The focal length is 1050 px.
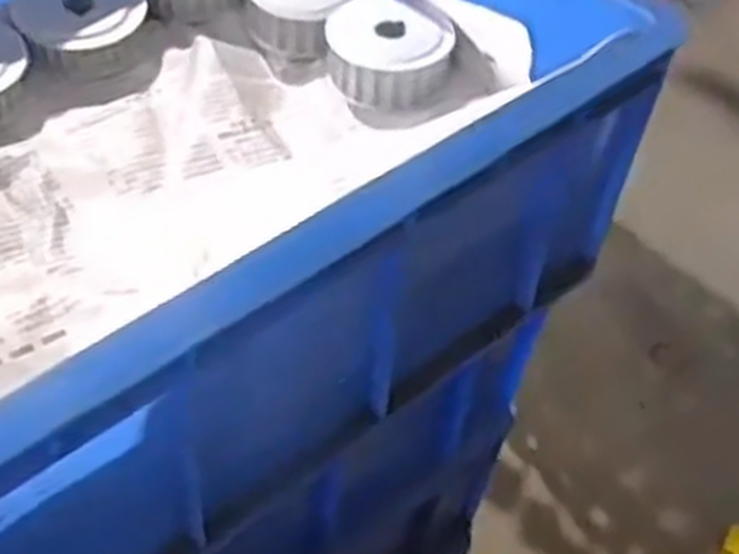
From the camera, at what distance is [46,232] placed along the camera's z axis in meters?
0.433

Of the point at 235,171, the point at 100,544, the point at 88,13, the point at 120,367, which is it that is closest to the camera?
the point at 120,367

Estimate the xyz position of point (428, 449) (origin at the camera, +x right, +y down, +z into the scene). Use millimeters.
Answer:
(32, 94, 584)

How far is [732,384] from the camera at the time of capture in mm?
1078

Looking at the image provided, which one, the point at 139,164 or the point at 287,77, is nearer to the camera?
the point at 139,164

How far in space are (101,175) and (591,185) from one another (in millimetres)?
215

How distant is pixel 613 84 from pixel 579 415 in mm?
648

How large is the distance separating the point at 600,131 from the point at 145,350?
0.233 m

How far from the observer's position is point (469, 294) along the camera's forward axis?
454 millimetres

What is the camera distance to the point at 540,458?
967 millimetres

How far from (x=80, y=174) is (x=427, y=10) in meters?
0.184

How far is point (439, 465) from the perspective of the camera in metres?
0.613

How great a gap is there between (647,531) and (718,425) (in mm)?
180

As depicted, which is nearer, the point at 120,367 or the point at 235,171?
the point at 120,367

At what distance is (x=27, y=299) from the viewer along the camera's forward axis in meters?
0.394

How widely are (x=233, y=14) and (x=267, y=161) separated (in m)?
0.113

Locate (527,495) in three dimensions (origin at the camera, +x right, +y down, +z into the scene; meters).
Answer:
(0.138, 0.191, 0.938)

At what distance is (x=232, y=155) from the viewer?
1.502ft

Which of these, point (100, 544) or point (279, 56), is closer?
point (100, 544)

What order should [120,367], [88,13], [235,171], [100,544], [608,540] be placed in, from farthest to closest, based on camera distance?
1. [608,540]
2. [88,13]
3. [235,171]
4. [100,544]
5. [120,367]

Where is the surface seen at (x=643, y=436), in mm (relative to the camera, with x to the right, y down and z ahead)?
(261, 152, 1027)

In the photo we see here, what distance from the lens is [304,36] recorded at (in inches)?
20.26

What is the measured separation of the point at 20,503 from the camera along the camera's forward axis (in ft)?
1.038
